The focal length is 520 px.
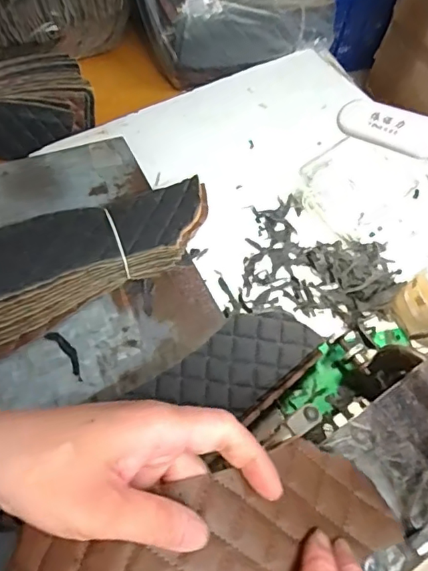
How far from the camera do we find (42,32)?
0.666 meters

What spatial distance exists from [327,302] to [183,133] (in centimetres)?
27.4

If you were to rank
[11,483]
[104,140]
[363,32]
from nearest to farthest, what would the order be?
[11,483] < [104,140] < [363,32]

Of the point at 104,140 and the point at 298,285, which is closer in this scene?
the point at 298,285

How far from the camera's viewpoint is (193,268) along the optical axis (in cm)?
54.0

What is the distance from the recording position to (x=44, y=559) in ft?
0.881

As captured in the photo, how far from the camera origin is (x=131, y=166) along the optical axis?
591mm

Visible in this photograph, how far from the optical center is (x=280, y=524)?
0.949 feet

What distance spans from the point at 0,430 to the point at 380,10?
193.9 centimetres

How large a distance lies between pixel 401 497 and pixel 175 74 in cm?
59.1

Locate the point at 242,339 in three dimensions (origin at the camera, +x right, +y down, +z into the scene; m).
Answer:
(0.024, 0.045, 0.465)

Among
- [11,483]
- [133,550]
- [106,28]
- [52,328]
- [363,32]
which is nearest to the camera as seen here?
[11,483]

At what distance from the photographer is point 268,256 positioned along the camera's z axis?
563mm

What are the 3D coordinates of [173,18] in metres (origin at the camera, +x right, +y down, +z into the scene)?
(-0.053, -0.353, 0.647)

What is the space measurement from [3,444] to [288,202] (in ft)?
1.432

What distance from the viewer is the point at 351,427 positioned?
34.4 cm

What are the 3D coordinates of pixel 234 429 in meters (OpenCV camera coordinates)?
(0.010, 0.070, 0.273)

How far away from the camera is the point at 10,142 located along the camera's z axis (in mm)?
646

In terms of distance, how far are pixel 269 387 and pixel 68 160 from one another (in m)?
0.342

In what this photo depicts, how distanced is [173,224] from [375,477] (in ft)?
0.894

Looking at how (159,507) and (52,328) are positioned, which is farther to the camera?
(52,328)

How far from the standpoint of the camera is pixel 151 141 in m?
0.632

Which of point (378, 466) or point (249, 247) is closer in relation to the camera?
point (378, 466)
